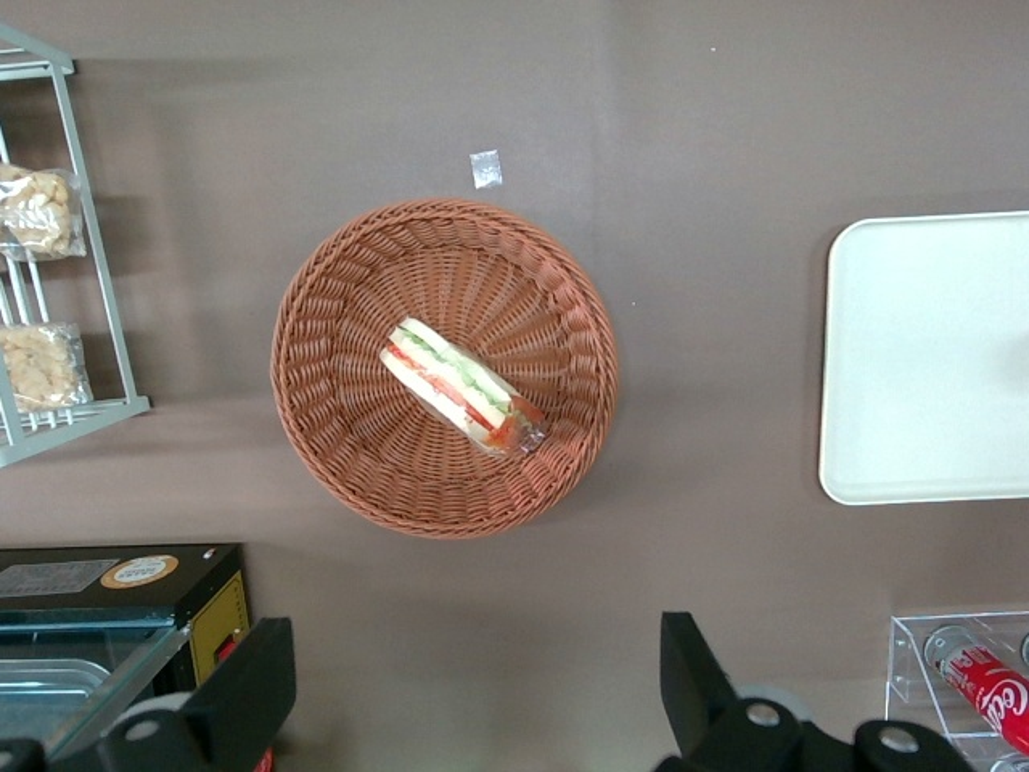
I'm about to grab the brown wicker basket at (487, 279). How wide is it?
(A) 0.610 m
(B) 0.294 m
B
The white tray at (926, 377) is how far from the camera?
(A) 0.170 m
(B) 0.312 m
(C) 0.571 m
C
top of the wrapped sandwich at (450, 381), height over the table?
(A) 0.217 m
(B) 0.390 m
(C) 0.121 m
C
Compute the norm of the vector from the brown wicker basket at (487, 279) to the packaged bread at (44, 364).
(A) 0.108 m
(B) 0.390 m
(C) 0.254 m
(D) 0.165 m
B
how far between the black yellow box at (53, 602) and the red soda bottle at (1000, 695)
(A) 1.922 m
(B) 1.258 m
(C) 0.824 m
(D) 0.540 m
C
